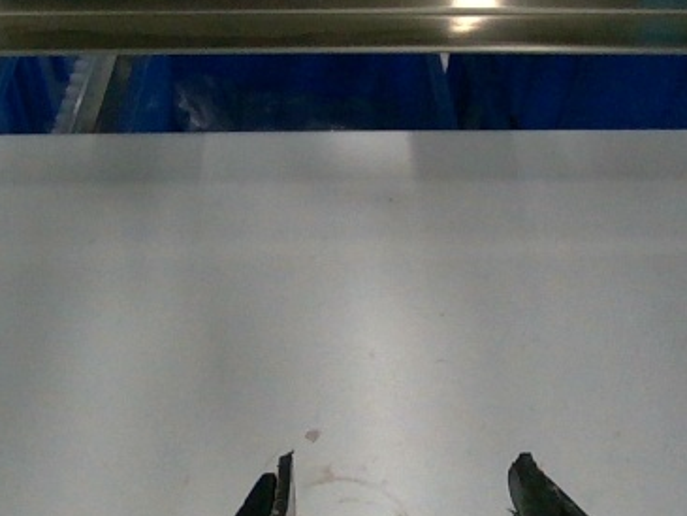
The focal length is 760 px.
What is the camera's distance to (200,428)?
297 millimetres

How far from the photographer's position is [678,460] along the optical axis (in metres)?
0.30

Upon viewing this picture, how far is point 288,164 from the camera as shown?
1.272 ft

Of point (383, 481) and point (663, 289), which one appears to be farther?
point (663, 289)

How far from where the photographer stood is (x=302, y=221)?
1.198 ft

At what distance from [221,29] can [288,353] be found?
134mm

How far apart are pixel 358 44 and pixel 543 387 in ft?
0.52

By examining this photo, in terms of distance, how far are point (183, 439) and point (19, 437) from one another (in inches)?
2.53

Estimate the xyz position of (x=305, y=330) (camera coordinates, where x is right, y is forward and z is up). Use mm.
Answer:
(-17, 328, -32)

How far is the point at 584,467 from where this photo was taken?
0.964 feet

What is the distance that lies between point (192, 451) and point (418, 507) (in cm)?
9.0

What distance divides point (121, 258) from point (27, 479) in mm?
109

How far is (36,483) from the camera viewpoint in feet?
0.92

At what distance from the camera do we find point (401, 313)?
1.100ft

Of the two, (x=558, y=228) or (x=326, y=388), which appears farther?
(x=558, y=228)

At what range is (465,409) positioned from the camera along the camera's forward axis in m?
0.31

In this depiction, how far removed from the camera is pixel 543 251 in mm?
360

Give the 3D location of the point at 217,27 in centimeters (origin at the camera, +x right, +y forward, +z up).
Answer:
(-5.0, 31.2, 9.1)

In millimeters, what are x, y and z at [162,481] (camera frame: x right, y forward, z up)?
(-69, 283, -85)

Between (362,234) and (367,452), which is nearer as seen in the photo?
(367,452)

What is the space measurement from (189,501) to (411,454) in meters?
0.09
